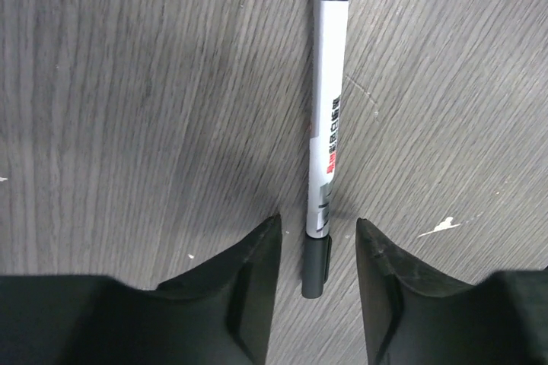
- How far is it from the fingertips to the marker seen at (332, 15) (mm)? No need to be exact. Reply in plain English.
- Straight-line range from the fingertips to the marker seen at (332, 15): 85 millimeters.
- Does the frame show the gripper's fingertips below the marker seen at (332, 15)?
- Yes.
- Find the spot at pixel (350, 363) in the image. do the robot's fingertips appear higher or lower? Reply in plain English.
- In the image, the robot's fingertips appear higher than the spot at pixel (350, 363).
